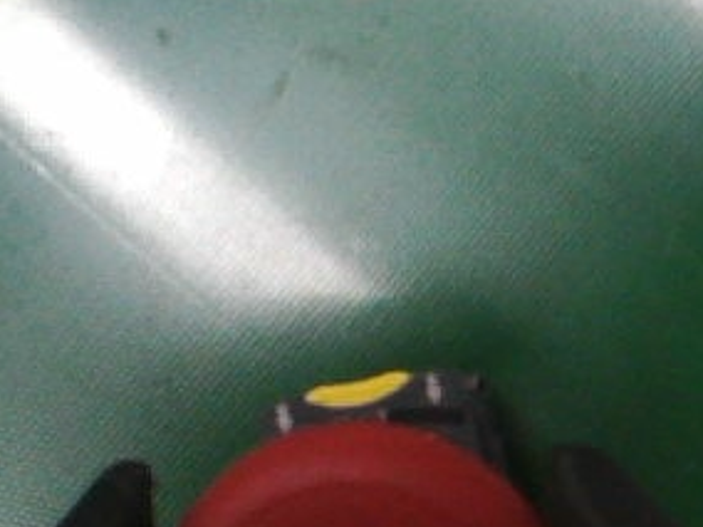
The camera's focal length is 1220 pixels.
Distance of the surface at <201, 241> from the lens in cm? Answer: 18.5 cm.
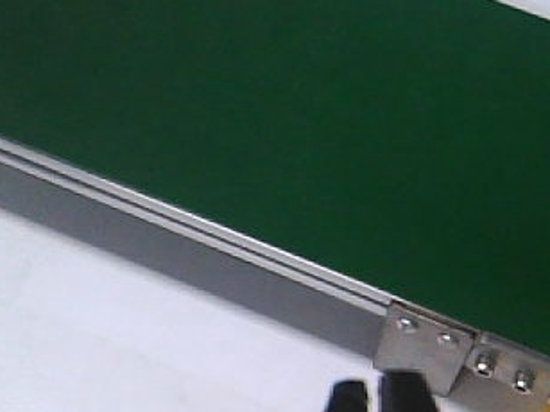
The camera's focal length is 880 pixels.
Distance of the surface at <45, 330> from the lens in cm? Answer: 38.4 cm.
